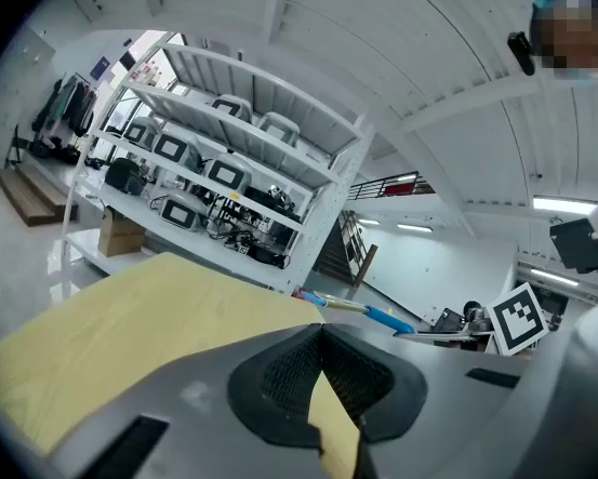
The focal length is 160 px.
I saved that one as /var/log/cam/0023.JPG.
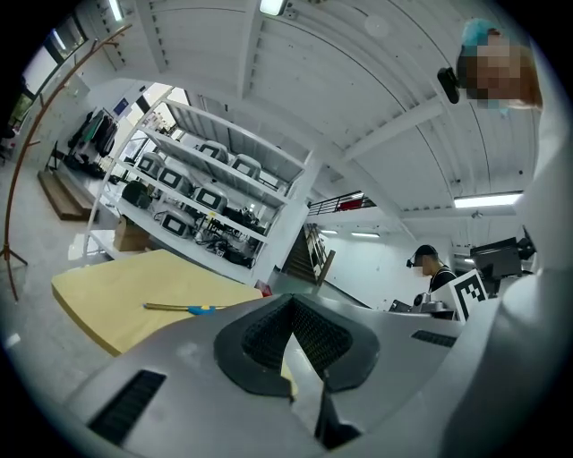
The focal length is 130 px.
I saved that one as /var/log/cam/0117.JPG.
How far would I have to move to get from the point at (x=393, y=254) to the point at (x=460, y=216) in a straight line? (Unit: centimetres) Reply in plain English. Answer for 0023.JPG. Roughly 271 cm in a straight line.
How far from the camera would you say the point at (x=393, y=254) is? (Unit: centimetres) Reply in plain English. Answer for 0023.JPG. 472 cm or so.
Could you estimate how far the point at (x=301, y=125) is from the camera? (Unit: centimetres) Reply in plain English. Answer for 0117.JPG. Approximately 180 cm.
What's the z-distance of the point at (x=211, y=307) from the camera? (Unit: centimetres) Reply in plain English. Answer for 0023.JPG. Estimated at 36 cm.
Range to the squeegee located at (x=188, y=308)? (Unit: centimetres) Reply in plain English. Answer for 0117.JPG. Maybe 31 cm.
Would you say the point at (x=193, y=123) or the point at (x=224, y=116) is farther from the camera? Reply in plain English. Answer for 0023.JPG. The point at (x=193, y=123) is the more distant one.
